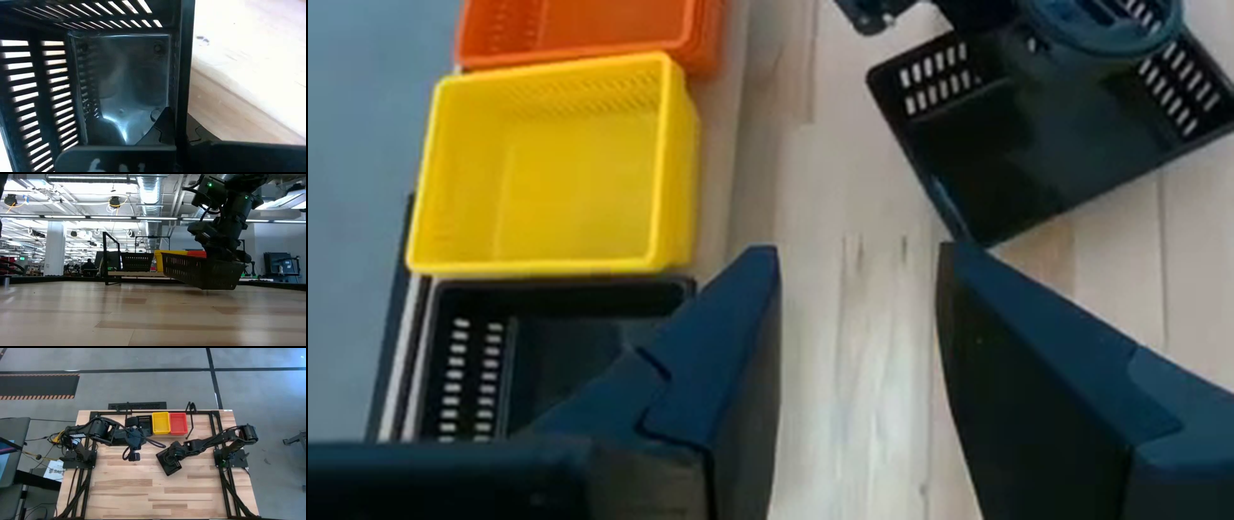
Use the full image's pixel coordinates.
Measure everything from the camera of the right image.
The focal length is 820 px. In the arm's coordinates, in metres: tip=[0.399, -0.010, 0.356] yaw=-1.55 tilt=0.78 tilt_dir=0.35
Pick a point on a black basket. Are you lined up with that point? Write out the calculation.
Black basket: at (1076, 147)
Where the gripper would land if lowered vertically: (1010, 415)
Offset right in the image: about 0.051 m
Offset up in the image: about 0.142 m
Image right, in the arm's axes = (cos(yaw), sin(yaw)) = (cos(-1.55), sin(-1.55)) = (0.021, -1.000)
Image up, in the arm's axes = (-sin(yaw), cos(yaw)) = (1.000, 0.021)
Move = offset right * image right + offset up * image up = 0.051 * (0.021, -1.000) + 0.142 * (1.000, 0.021) = (0.143, -0.048) m
Goal = tip + move = (0.399, -0.010) + (0.143, -0.048) = (0.542, -0.058) m
Length of the move = sqrt(0.143^2 + (-0.048)^2) = 0.151 m
Lined up (within 0.02 m)? 0.151 >= 0.02, so no
